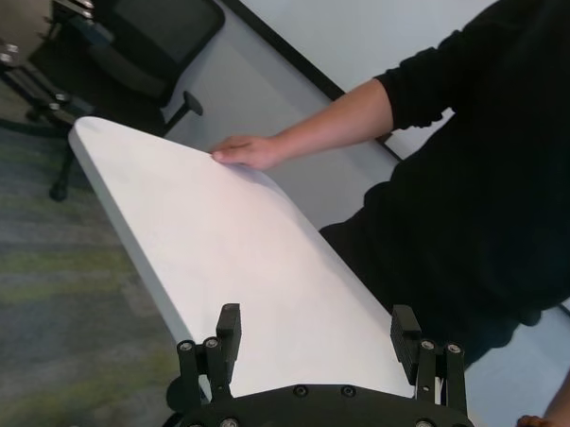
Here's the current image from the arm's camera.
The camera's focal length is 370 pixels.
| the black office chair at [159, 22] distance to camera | 172 centimetres. |
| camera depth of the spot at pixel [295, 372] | 32 centimetres. |
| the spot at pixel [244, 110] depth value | 169 centimetres. |
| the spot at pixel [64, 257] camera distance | 131 centimetres. |
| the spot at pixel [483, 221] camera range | 55 centimetres. |
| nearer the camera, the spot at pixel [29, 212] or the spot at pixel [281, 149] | The spot at pixel [281, 149]. |
